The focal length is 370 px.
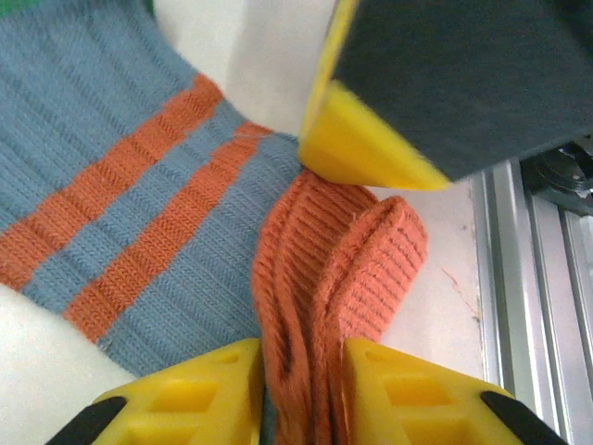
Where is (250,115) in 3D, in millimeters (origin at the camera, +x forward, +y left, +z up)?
(130, 17, 38)

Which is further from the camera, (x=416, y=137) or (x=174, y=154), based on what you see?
(x=174, y=154)

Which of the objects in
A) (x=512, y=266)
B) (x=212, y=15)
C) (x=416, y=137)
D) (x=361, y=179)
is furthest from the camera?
(x=512, y=266)

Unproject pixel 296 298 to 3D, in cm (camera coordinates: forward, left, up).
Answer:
(9.3, 0.0, -2.0)

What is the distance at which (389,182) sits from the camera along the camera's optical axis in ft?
0.29

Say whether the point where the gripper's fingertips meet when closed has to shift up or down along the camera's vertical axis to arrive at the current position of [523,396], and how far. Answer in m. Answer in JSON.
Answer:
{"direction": "down", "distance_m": 0.041}

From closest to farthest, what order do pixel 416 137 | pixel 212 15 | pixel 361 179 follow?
pixel 416 137 < pixel 361 179 < pixel 212 15

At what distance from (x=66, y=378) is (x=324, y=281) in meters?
0.07

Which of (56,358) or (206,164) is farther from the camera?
(206,164)

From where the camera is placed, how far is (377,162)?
0.08 meters

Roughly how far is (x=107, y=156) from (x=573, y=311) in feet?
0.72

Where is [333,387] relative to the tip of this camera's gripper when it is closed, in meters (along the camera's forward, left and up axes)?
(-0.009, -0.007, -0.003)

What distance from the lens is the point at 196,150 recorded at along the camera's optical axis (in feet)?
0.35

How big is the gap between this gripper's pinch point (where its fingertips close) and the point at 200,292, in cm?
3.2

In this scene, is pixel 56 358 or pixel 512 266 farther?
pixel 512 266

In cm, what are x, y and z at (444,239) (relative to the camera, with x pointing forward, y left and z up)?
(15.7, -6.3, -0.8)

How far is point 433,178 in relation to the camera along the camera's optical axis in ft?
0.26

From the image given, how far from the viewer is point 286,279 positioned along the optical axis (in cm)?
9.4

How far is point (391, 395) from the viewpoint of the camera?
7.1 centimetres

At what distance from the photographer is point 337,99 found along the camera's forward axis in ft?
0.23

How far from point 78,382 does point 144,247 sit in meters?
0.04

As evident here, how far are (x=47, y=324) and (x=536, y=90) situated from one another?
11.3 centimetres

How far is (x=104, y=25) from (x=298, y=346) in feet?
0.33

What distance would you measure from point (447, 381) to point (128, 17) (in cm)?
12.2

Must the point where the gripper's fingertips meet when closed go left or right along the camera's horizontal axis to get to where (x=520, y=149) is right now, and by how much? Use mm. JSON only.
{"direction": "right", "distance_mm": 42}

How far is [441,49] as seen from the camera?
59mm

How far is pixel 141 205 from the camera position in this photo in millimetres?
95
